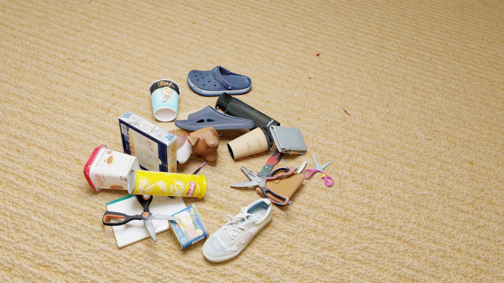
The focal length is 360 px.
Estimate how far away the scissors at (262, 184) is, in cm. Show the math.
Edge pixels: (240, 166), (296, 189)
Physical span across the line of sight ≈ 18.6 cm
Apparent span = √((296 - 240)² + (189 - 166)²) = 61 px
Distance from the camera = focal length · physical span / apparent span = 360 · 18.6 / 61 = 109.8 cm
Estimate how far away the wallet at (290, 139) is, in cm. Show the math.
Edge pixels: (269, 126), (304, 154)
Physical span across the line of sight ≈ 15.2 cm
Apparent span = √((304 - 269)² + (154 - 126)²) = 45 px
Distance from the camera = focal length · physical span / apparent span = 360 · 15.2 / 45 = 121.6 cm
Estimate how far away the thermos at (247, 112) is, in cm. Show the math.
Edge pixels: (219, 96), (279, 126)
Physical span across the line of sight ≈ 24.2 cm
Apparent span = √((279 - 219)² + (126 - 96)²) = 67 px
Distance from the camera = focal length · physical span / apparent span = 360 · 24.2 / 67 = 130.0 cm
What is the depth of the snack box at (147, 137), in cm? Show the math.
Edge pixels: (118, 117), (176, 172)
Physical span across the line of sight ≈ 23.8 cm
Apparent span = √((176 - 118)² + (172 - 117)²) = 80 px
Distance from the camera = focal length · physical span / apparent span = 360 · 23.8 / 80 = 107.1 cm
